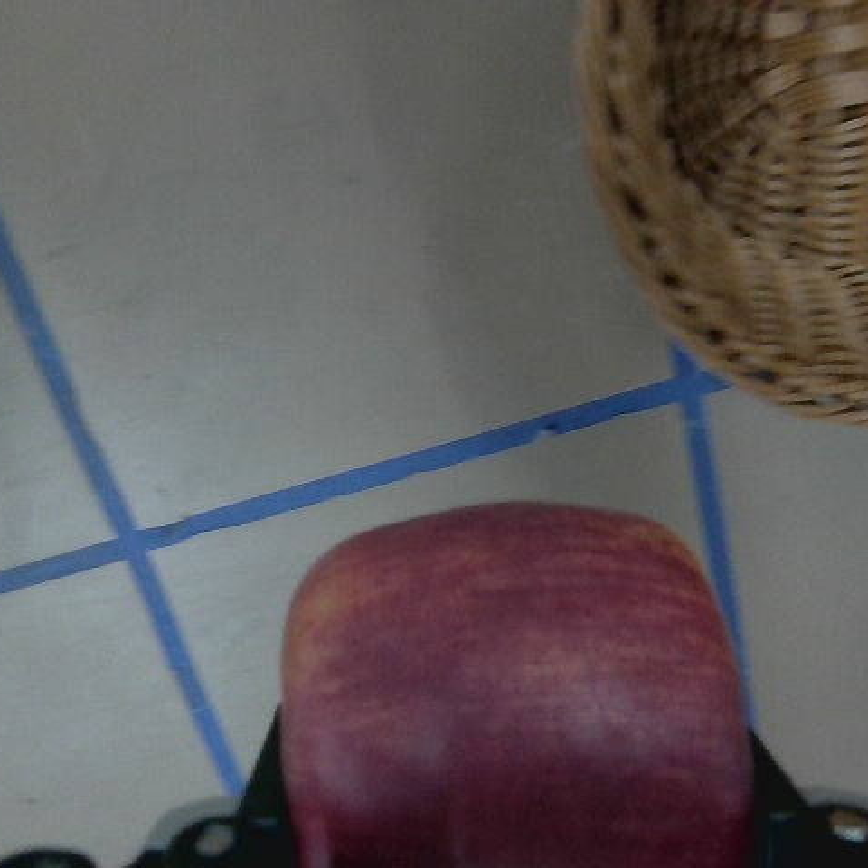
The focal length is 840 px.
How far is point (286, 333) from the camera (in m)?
0.322
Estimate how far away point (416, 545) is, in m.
0.149
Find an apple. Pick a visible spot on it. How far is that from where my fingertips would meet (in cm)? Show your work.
Where the fingertips would meet: at (501, 736), depth: about 16.0 cm
Apple: at (514, 695), depth: about 12.8 cm
Forward = object depth - fingertip depth = 12.8 - 16.0 = -3.2 cm
Right of the fingertips: about 0.0 cm
Down from the fingertips: about -1.8 cm
Straight-line distance = sqrt(forward^2 + right^2 + down^2) = sqrt((-3.2)^2 + 0.0^2 + (-1.8)^2) = 3.7 cm
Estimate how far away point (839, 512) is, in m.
0.356
